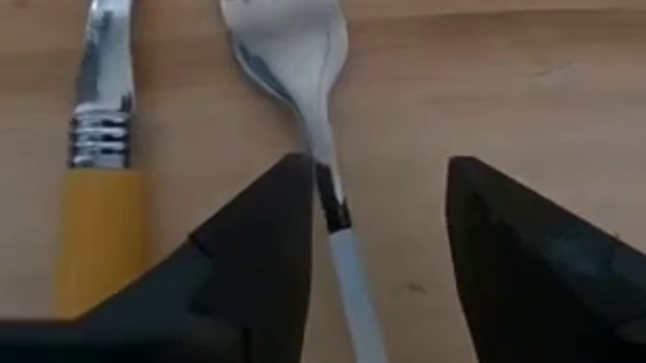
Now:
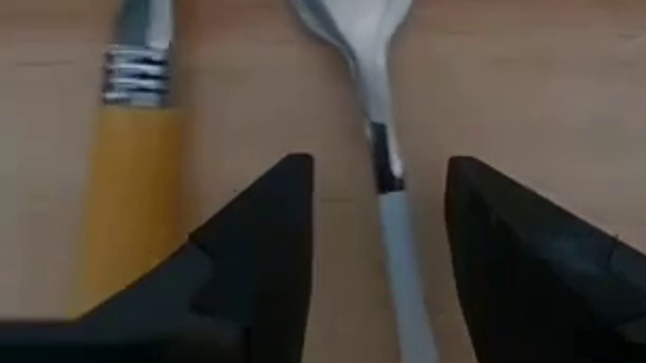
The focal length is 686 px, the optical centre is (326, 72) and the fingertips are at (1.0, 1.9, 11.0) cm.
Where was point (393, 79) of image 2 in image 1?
[335, 125]
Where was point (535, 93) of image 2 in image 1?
[463, 129]
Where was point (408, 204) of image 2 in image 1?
[356, 240]
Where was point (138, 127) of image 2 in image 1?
[102, 188]
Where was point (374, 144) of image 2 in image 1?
[321, 186]
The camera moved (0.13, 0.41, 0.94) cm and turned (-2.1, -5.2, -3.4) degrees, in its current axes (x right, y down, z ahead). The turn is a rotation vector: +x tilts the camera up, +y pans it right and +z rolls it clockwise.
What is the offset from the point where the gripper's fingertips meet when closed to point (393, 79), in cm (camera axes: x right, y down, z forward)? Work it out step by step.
In image 1: (335, 125)
Lens distortion: small
Without the rotation = (335, 125) rotated by (2.1, 5.2, 3.4) degrees = (395, 102)
Parallax in y = 102 − 79 = 23 px
Pixels from centre = 102 − 72 = 30 px
Depth = (focal length × move down − pixels from centre × move ahead) / parallax = (686 × 0.41 − 30 × 0.94) / 23 = (281.26 − 28.2) / 23 = 253.06 / 23 = 11.0 cm
Right of the camera = (x − centre x) × depth / focal length = (393 − 326) × 11.0 / 686 = 1.1 cm
Down from the camera = (y − centre y) × depth / focal length = (79 − 72) × 11.0 / 686 = 0.1 cm
From the fingertips = (right, down, depth) − fingertips = (1.1, 0.1, 11.0) − (1.0, 1.9, 11.0) = (0.1, -1.8, 0.0) cm
If I closed now, would that point be between the fingertips? maybe
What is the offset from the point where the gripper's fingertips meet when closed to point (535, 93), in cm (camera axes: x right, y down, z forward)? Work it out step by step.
In image 1: (463, 129)
Lens distortion: small
Without the rotation = (463, 129) rotated by (2.1, 5.2, 3.4) degrees = (526, 115)
Parallax in y = 115 − 93 = 22 px
Pixels from centre = 115 − 72 = 43 px
Depth = (focal length × move down − pixels from centre × move ahead) / parallax = (686 × 0.41 − 43 × 0.94) / 22 = (281.26 − 40.42) / 22 = 240.84 / 22 = 10.9 cm
Right of the camera = (x − centre x) × depth / focal length = (535 − 326) × 10.9 / 686 = 3.3 cm
Down from the camera = (y − centre y) × depth / focal length = (93 − 72) × 10.9 / 686 = 0.3 cm
From the fingertips = (right, down, depth) − fingertips = (3.3, 0.3, 10.9) − (1.0, 1.9, 11.0) = (2.3, -1.6, -0.1) cm
If I closed now, would that point be between the fingertips? maybe
